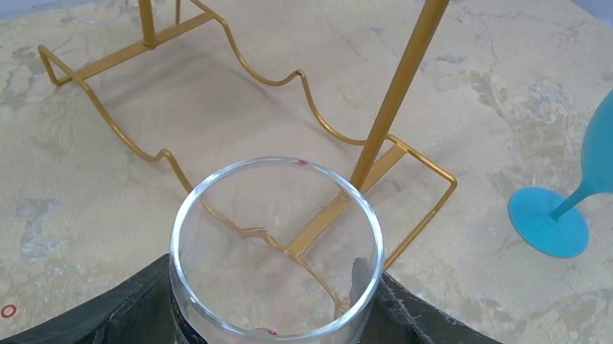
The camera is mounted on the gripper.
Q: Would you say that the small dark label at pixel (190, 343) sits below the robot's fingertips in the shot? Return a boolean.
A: True
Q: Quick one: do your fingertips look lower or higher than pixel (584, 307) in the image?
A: Higher
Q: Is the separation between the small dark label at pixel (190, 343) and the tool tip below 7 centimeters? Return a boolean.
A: True
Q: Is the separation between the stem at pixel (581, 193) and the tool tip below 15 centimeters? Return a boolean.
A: False
